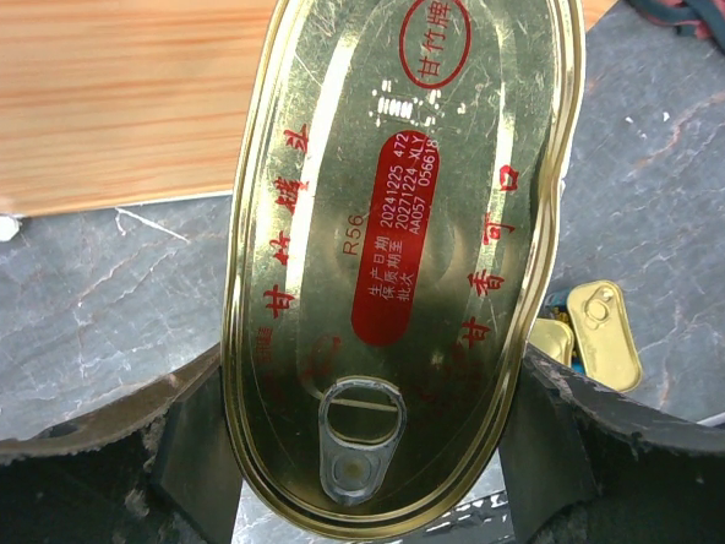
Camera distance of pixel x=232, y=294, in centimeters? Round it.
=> Somewhere near 11 centimeters.
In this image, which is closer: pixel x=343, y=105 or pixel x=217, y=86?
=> Pretty sure it's pixel x=343, y=105.
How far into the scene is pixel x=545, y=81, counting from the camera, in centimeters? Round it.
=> About 10 centimeters.
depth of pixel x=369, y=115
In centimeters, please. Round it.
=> 10 centimeters, roughly.
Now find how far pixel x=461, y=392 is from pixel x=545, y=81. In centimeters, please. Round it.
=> 7 centimeters or so.
